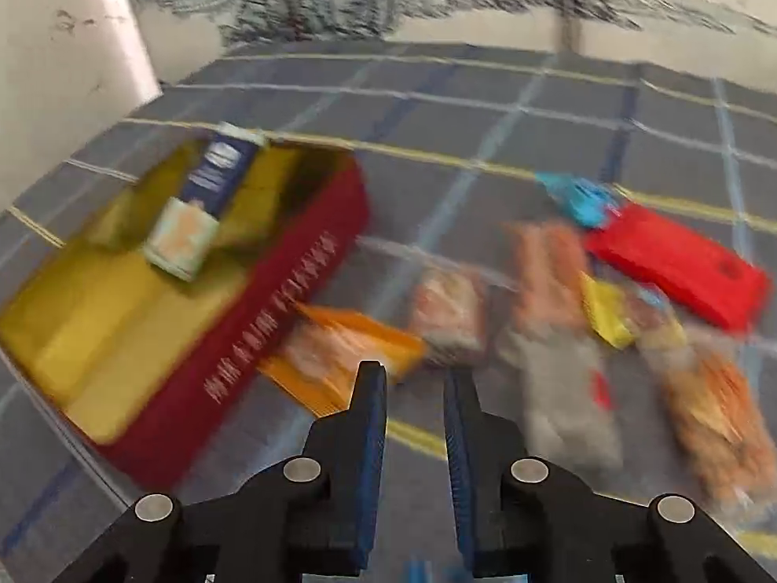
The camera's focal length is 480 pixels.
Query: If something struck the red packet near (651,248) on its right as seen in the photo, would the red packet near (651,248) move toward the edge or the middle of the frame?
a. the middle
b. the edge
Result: a. the middle
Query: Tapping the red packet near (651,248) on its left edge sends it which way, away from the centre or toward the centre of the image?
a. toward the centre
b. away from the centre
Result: b. away from the centre
